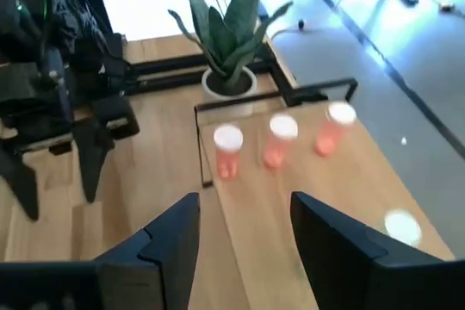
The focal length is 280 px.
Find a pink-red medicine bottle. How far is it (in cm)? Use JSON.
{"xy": [228, 134], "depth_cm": 25.1}
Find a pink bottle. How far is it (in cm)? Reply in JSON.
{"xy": [341, 112], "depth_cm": 26.8}
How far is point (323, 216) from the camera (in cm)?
8.2
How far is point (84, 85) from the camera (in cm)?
51.2
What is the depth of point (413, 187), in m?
1.434
